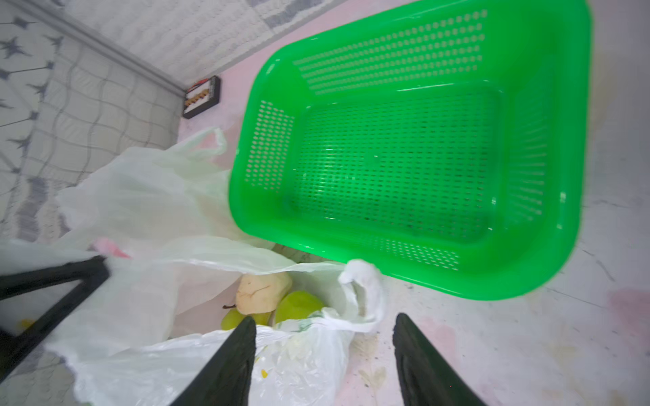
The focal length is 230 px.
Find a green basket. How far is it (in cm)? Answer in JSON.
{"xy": [409, 159], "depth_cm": 30.8}
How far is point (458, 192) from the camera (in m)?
0.272
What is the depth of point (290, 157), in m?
0.410
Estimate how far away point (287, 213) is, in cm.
39.2
